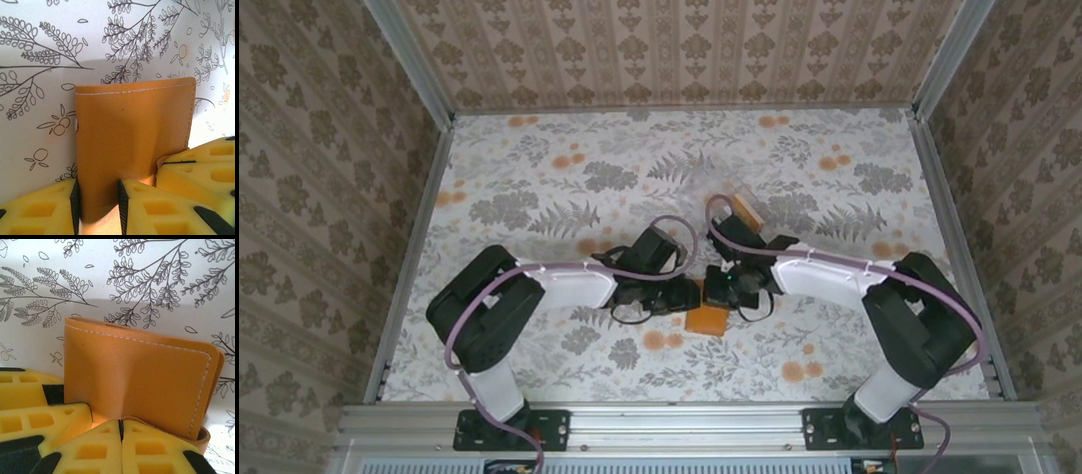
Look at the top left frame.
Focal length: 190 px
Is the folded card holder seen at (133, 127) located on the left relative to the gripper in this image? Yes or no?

No.

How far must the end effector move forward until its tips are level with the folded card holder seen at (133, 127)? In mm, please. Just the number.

7

